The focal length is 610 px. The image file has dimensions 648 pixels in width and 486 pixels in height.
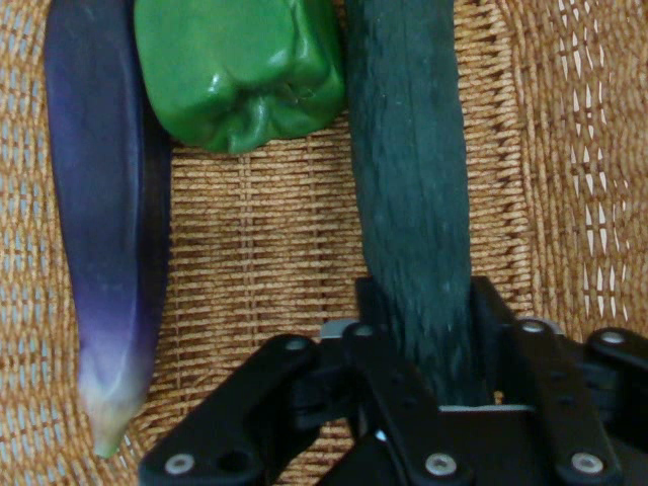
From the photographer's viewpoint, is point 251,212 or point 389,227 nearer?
point 389,227

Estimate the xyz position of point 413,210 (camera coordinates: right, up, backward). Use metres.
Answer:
(0.026, 0.009, -0.177)

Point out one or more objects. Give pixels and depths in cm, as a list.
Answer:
- eggplant (102, 203): 23.4 cm
- green pepper (239, 66): 20.8 cm

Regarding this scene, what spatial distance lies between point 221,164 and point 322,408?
5.61 inches

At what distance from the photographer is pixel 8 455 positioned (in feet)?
0.761

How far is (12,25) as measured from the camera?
253 millimetres

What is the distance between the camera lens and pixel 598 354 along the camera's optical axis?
0.145 m

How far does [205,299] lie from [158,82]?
3.49 inches

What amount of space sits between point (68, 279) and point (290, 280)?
9.4 centimetres

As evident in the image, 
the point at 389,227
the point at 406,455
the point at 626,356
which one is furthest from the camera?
the point at 389,227

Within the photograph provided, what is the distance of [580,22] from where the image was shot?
0.218 m

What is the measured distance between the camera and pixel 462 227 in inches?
7.08

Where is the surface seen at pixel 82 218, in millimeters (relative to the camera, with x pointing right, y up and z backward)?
(-92, 9, -235)

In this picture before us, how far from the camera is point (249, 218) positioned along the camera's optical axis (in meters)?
0.255

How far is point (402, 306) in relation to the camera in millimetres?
177

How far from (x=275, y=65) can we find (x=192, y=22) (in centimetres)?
3.5

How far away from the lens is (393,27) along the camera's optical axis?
18.5 cm
